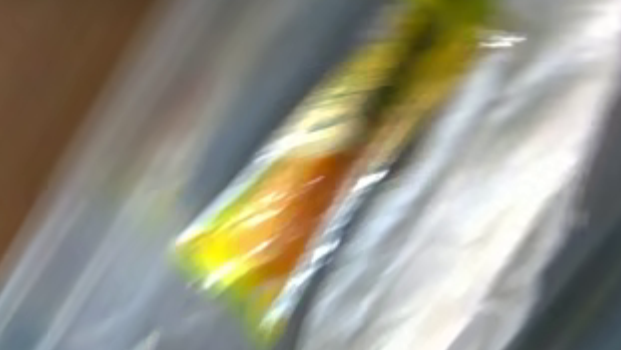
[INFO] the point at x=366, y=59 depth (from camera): 19.9 cm
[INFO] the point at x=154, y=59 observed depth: 23.5 cm
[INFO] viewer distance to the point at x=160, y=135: 23.3 cm
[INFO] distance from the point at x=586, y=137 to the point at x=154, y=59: 14.9 cm
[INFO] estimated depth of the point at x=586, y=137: 19.7 cm
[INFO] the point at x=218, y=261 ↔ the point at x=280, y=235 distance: 2.3 cm
